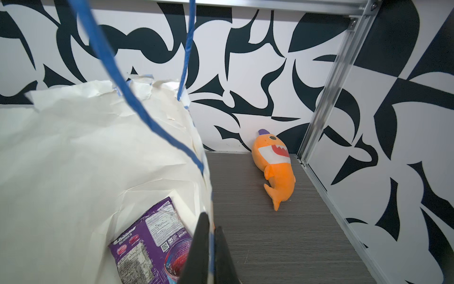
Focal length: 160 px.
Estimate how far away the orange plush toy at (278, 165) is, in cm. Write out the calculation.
Actual size ≈ 8.5 cm
Edge pixels: (263, 172), (290, 161)
Size in the image = √((290 - 263)² + (172 - 161)²) = 29 px
Depth = focal length · actual size / size in the image = 160 · 8.5 / 29 = 46.9 cm
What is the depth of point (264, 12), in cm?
40.4
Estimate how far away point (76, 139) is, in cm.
17.2
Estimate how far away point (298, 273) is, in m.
0.294
